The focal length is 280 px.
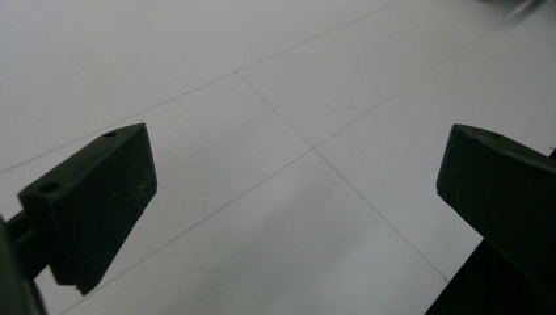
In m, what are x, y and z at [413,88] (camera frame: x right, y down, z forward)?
(0.114, -0.057, 0.235)

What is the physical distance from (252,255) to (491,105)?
0.747ft

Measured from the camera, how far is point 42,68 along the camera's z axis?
0.679 feet

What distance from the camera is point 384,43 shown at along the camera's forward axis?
26.8cm

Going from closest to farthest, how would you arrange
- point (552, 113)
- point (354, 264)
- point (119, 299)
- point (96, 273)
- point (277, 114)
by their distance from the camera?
point (96, 273), point (119, 299), point (354, 264), point (277, 114), point (552, 113)

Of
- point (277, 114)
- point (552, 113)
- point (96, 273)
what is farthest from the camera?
point (552, 113)

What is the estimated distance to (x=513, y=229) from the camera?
0.064 metres

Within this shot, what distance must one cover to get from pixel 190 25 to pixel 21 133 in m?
0.155

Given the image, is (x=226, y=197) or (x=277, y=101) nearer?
(x=226, y=197)

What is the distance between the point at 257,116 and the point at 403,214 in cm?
11.6

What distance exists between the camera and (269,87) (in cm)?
22.1

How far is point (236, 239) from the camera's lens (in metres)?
0.153

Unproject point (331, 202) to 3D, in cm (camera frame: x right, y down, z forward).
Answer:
(3.3, 2.8, 17.1)

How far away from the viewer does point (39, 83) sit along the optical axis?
7.85 inches

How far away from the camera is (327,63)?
24.4cm

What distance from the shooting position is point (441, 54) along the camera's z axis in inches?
10.48

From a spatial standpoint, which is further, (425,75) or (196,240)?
(425,75)

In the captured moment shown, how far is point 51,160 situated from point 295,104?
0.160m

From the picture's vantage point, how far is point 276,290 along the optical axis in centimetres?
14.0

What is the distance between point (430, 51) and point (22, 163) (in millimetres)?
327

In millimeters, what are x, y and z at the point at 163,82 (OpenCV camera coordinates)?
(-86, -57, 214)

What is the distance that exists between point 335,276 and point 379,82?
16.3 cm

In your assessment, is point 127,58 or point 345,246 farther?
point 127,58
